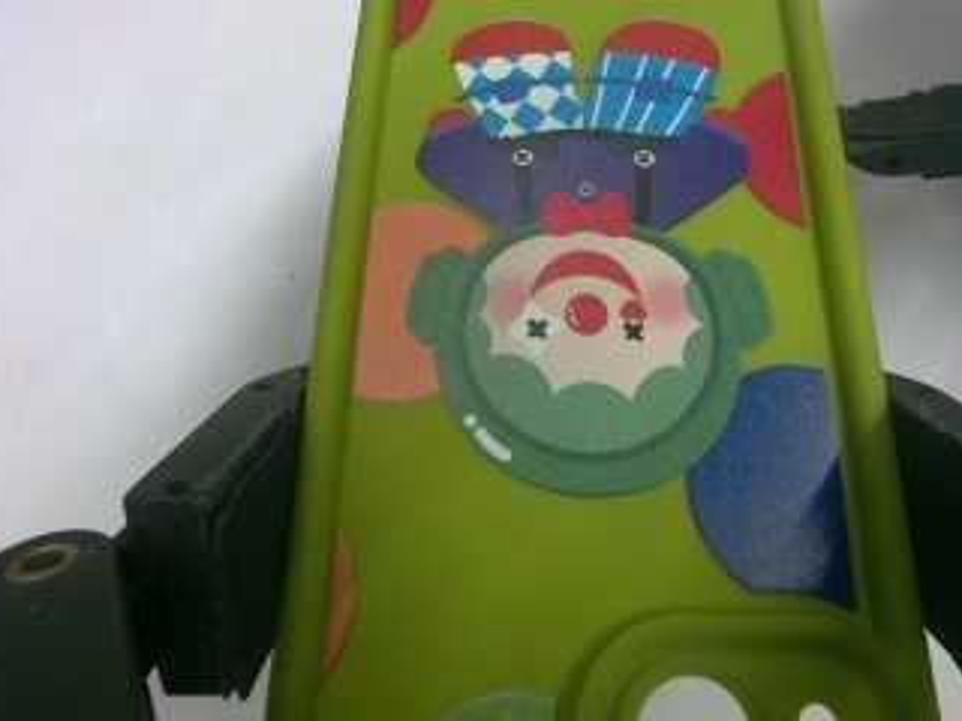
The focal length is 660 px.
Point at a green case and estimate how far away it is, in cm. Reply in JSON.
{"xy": [599, 539], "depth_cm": 7.2}
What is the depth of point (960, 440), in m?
0.067
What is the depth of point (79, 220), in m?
0.165
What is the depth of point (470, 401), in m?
0.077
